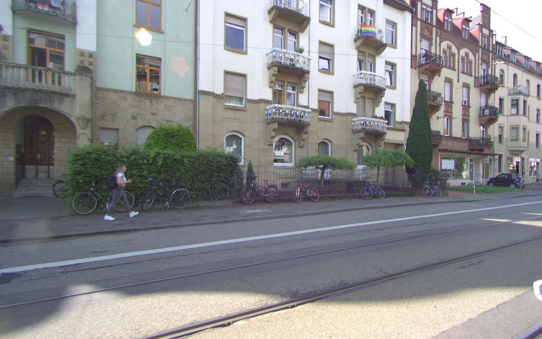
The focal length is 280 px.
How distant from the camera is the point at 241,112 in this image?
18.2 metres

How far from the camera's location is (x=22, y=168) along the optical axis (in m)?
13.8

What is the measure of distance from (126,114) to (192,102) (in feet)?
11.5

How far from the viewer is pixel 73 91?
1213 cm

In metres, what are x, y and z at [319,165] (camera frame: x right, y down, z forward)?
(3.21, -0.27, 18.87)

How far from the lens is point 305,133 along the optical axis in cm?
2047

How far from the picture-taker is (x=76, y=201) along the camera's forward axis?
8883 millimetres

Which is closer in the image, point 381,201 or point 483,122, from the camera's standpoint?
point 381,201

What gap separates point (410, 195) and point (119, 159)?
50.0ft

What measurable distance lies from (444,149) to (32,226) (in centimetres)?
3325

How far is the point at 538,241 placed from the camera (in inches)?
242

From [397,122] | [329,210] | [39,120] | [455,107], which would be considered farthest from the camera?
[455,107]

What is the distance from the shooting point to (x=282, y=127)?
19.4 metres

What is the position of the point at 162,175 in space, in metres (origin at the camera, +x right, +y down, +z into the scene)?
(-3.89, 0.22, 10.17)

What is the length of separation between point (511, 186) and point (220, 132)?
2620 centimetres

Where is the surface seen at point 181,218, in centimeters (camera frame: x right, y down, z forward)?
(-263, 139, 831)

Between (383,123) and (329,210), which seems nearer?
(329,210)

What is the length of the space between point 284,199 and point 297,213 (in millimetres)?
2817

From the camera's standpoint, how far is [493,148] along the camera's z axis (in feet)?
115

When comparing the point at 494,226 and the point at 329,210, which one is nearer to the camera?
the point at 494,226

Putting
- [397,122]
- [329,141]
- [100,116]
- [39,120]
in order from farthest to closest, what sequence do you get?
1. [397,122]
2. [329,141]
3. [39,120]
4. [100,116]

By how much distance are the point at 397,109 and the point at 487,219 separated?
1892cm

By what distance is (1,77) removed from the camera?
1101 centimetres
